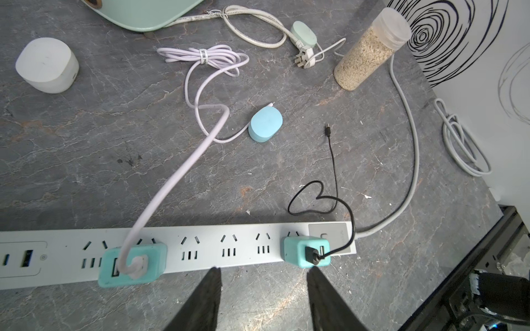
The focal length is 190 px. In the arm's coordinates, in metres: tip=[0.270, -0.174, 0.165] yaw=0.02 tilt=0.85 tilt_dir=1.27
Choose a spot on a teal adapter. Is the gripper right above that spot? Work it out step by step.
Teal adapter: at (157, 261)
Going straight down, the gripper lands at: (224, 251)
Error right in the picture ≈ -0.062 m
Error up in the picture ≈ -0.004 m
Picture right, in the arm's axes = (cos(yaw), sin(yaw)) = (cos(0.02), sin(0.02)) = (1.000, 0.020)
Picture up, in the arm's axes = (-sin(yaw), cos(yaw)) = (-0.020, 1.000)
Move = error right * picture right + error up * picture up = -0.062 * (1.000, 0.020) + (-0.004) * (-0.020, 1.000) = (-0.062, -0.005) m
New position = tip + move = (0.270, -0.174) + (-0.062, -0.005) = (0.208, -0.179) m
Distance to move = sqrt((-0.062)^2 + (-0.005)^2) = 0.062 m
Lined up (within 0.02 m)? 0.062 >= 0.02, so no
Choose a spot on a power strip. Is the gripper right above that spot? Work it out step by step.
Power strip: at (200, 246)
Going straight down, the gripper lands at: (224, 251)
Error right in the picture ≈ -0.027 m
Error up in the picture ≈ 0.006 m
Picture right, in the arm's axes = (cos(yaw), sin(yaw)) = (cos(0.02), sin(0.02)) = (1.000, 0.020)
Picture up, in the arm's axes = (-sin(yaw), cos(yaw)) = (-0.020, 1.000)
Move = error right * picture right + error up * picture up = -0.027 * (1.000, 0.020) + 0.006 * (-0.020, 1.000) = (-0.027, 0.005) m
New position = tip + move = (0.270, -0.174) + (-0.027, 0.005) = (0.243, -0.169) m
Distance to move = sqrt((-0.027)^2 + 0.005^2) = 0.027 m
Lined up (within 0.02 m)? 0.027 >= 0.02, so no
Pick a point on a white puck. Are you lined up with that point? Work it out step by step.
White puck: at (47, 67)
Going straight down, the gripper lands at: (224, 251)
Error right in the picture ≈ -0.209 m
Error up in the picture ≈ 0.185 m
Picture right, in the arm's axes = (cos(yaw), sin(yaw)) = (cos(0.02), sin(0.02)) = (1.000, 0.020)
Picture up, in the arm's axes = (-sin(yaw), cos(yaw)) = (-0.020, 1.000)
Move = error right * picture right + error up * picture up = -0.209 * (1.000, 0.020) + 0.185 * (-0.020, 1.000) = (-0.213, 0.181) m
New position = tip + move = (0.270, -0.174) + (-0.213, 0.181) = (0.057, 0.007) m
Distance to move = sqrt((-0.213)^2 + 0.181^2) = 0.280 m
Lined up (within 0.02 m)? 0.280 >= 0.02, so no
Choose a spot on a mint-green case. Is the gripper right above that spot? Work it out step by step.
Mint-green case: at (303, 34)
Going straight down, the gripper lands at: (224, 251)
Error right in the picture ≈ 0.135 m
Error up in the picture ≈ 0.376 m
Picture right, in the arm's axes = (cos(yaw), sin(yaw)) = (cos(0.02), sin(0.02)) = (1.000, 0.020)
Picture up, in the arm's axes = (-sin(yaw), cos(yaw)) = (-0.020, 1.000)
Move = error right * picture right + error up * picture up = 0.135 * (1.000, 0.020) + 0.376 * (-0.020, 1.000) = (0.127, 0.379) m
New position = tip + move = (0.270, -0.174) + (0.127, 0.379) = (0.397, 0.205) m
Distance to move = sqrt(0.127^2 + 0.379^2) = 0.400 m
Lined up (within 0.02 m)? 0.400 >= 0.02, so no
